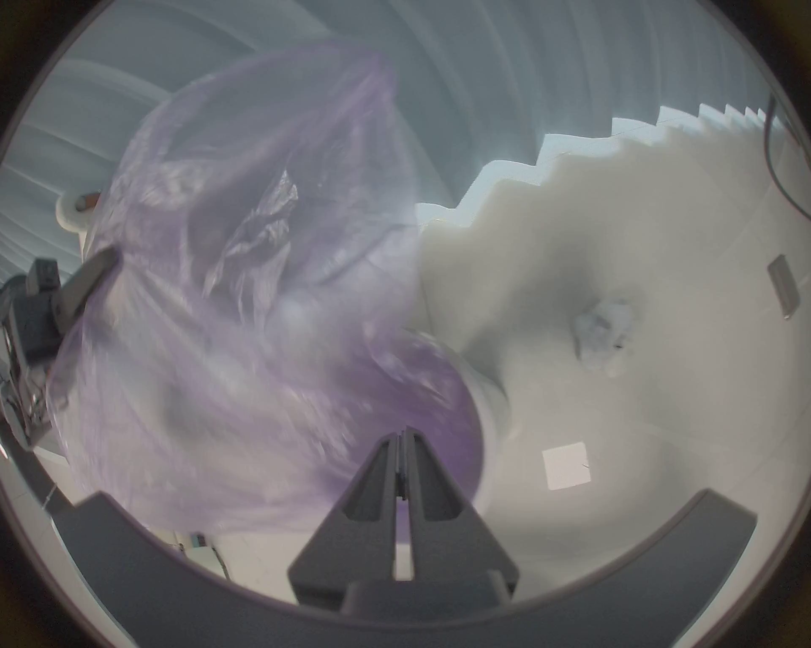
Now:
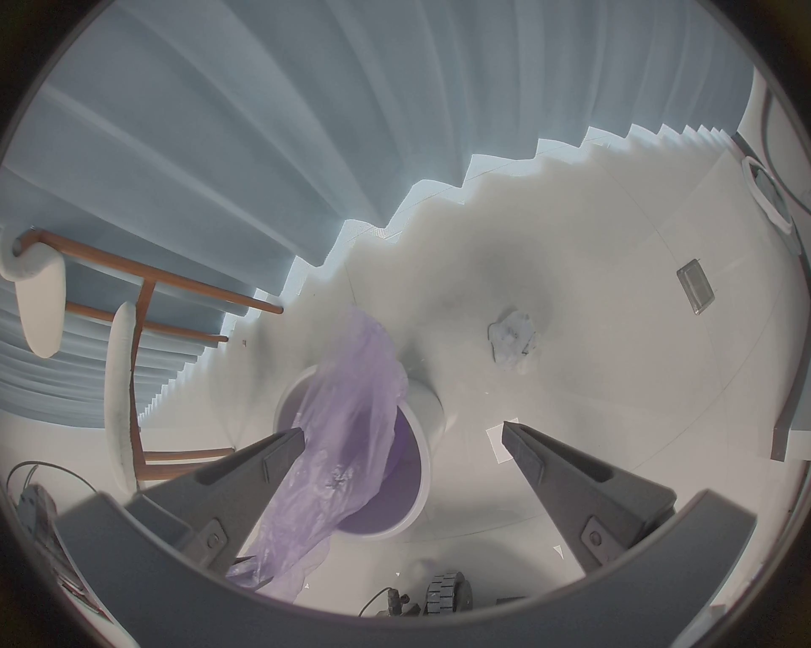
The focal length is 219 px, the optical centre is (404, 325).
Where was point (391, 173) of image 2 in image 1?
[462, 153]
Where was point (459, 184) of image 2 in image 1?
[533, 162]
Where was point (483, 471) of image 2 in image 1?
[547, 493]
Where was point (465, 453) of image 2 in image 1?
[530, 468]
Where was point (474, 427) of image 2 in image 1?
[545, 438]
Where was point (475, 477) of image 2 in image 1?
[537, 498]
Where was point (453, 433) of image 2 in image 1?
[520, 442]
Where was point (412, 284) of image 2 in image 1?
[486, 268]
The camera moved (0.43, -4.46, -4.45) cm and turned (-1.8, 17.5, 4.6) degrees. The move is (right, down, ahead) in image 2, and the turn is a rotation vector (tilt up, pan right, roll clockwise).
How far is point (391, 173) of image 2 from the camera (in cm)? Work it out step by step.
In image 1: (462, 153)
Lens distortion: too large to triangulate
Depth by eye ≈ 45.1 cm
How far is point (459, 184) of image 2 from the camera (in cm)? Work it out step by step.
In image 1: (533, 162)
Lens distortion: too large to triangulate
Depth by eye ≈ 49.6 cm
